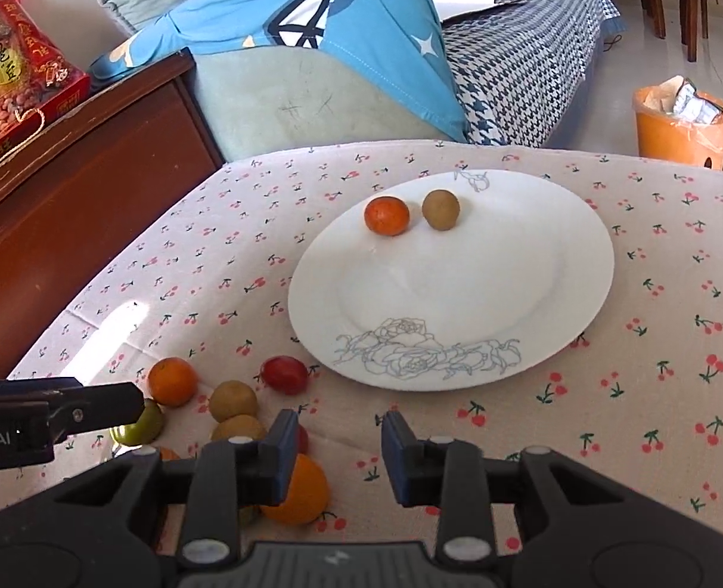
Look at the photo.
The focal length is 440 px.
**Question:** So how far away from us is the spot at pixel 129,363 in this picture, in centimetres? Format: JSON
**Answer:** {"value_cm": 30.5}

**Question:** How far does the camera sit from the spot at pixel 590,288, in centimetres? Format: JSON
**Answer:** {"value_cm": 21.6}

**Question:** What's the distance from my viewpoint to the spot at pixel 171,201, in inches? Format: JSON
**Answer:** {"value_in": 20.2}

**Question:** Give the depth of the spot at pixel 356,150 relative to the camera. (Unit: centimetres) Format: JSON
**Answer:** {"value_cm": 45.0}

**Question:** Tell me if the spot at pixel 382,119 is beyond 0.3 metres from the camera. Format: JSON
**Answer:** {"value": true}

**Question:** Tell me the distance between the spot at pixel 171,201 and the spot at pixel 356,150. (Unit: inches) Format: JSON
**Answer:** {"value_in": 9.5}

